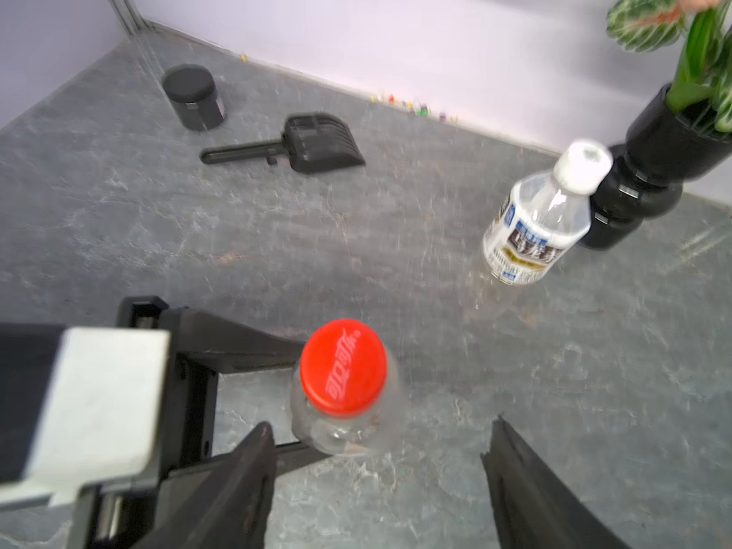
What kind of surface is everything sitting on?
It's a grey, marbled surface that runs up to a pale wall.

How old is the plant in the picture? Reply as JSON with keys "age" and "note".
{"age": null, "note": "can't tell the plant's age from a photo"}

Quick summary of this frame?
A robot gripper is beside a clear bottle with a red cap, with a white-capped bottle, a small black scoop, a dark round container and a plant in a black pot further back.

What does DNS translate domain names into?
IP addresses

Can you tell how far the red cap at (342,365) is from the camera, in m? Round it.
0.10

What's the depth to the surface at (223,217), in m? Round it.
0.42

